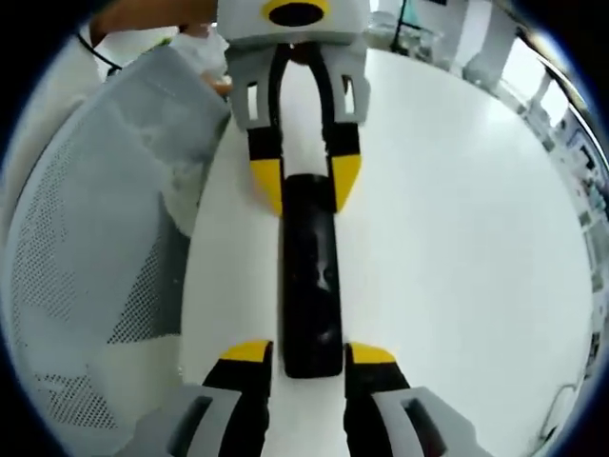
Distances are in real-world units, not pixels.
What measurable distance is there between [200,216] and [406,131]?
0.258m

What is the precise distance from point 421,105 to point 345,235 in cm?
29.5

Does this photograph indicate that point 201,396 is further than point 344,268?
No

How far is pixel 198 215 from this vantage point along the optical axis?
164mm

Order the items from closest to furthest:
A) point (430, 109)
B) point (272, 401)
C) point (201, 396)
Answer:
point (201, 396) → point (272, 401) → point (430, 109)

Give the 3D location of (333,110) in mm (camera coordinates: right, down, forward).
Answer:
(19, -86, 110)

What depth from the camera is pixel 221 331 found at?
0.128 metres

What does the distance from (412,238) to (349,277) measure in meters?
0.066

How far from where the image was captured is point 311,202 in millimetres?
151

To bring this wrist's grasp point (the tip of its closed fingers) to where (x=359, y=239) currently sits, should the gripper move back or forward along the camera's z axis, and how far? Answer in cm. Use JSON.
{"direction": "forward", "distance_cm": 2.6}

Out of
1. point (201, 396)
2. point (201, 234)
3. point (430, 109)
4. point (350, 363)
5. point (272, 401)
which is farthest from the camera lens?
point (430, 109)

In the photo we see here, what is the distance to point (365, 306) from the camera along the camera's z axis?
13.5cm

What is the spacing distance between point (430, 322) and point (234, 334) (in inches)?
5.85

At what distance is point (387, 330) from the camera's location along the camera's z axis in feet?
0.418

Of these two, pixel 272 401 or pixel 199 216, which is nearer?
pixel 272 401

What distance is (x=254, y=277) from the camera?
14.3 cm

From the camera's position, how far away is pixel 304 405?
0.356ft

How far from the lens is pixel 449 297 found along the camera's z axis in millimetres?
133

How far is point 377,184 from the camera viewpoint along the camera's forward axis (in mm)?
173

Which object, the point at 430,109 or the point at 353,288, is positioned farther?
the point at 430,109

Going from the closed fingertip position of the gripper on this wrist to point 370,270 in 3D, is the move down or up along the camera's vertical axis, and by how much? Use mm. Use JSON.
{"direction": "up", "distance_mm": 35}

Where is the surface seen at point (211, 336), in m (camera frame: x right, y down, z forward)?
(-0.069, 0.069, 0.126)

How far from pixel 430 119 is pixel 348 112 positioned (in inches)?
8.94

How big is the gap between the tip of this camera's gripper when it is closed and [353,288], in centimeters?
3.5

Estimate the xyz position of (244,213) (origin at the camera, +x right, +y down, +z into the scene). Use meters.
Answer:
(-0.051, -0.025, 0.163)

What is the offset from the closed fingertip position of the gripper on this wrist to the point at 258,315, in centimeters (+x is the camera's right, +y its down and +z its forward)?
(-4.4, -0.4, 0.5)

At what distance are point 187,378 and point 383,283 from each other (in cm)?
17.0
